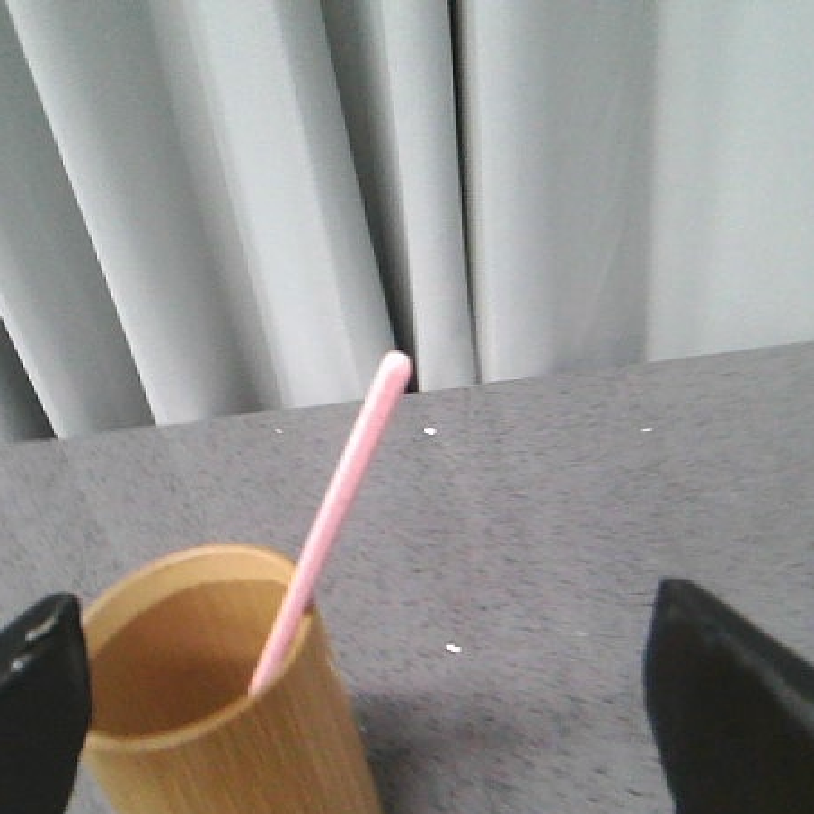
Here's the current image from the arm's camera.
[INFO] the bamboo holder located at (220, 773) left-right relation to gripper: left
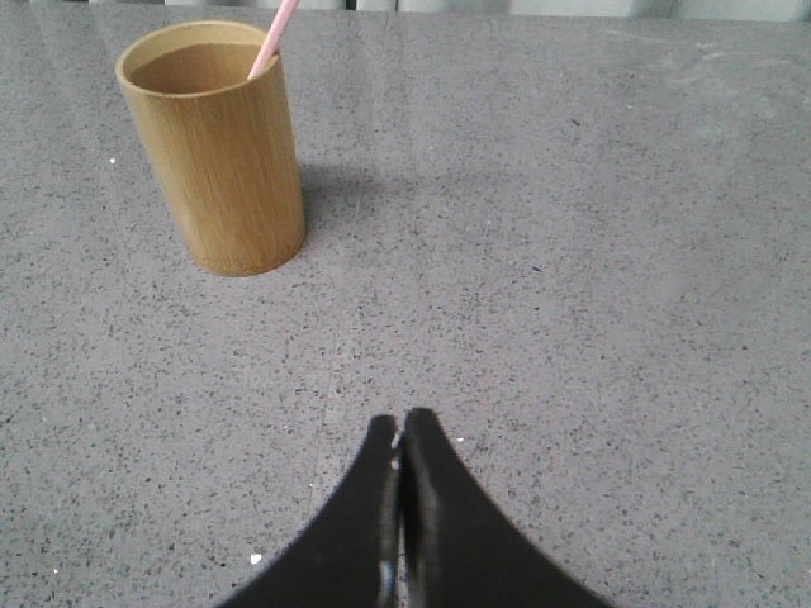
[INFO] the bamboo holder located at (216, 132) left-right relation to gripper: left
